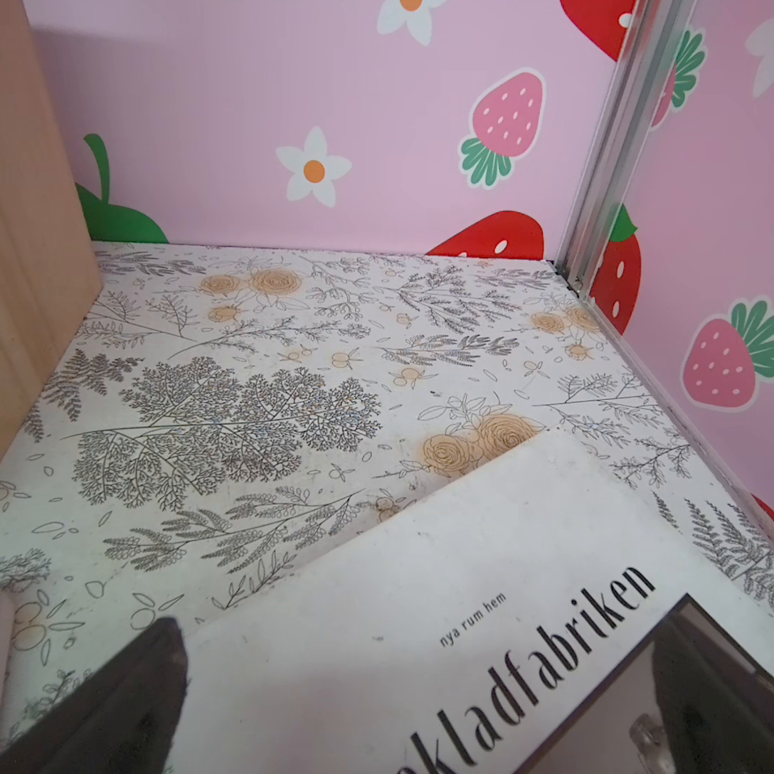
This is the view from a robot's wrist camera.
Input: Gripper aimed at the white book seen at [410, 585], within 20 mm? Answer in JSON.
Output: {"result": false}
